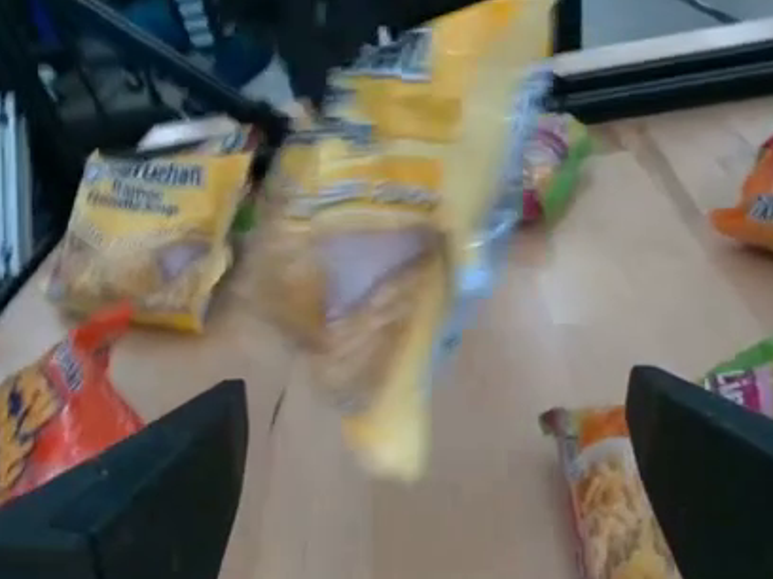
1. From the wrist camera, does the yellow packet seen at (x=146, y=252) show up left or right of the gripper?
left
